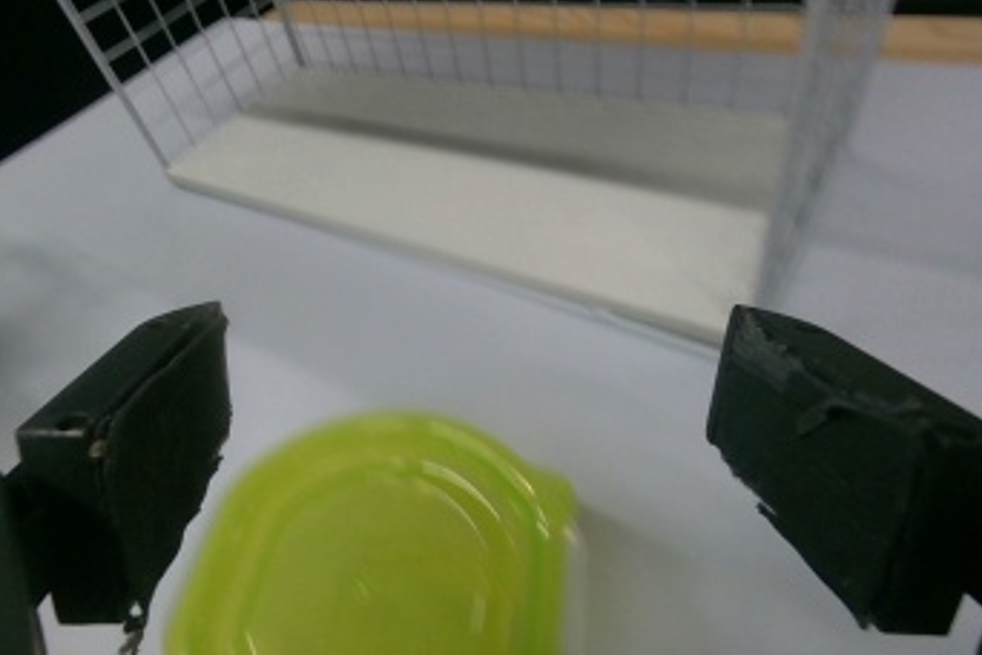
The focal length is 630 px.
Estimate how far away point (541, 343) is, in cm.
27.9
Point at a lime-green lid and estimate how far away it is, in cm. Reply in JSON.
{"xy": [389, 538], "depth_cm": 17.2}
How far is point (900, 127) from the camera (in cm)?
31.6
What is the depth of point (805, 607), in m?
0.19
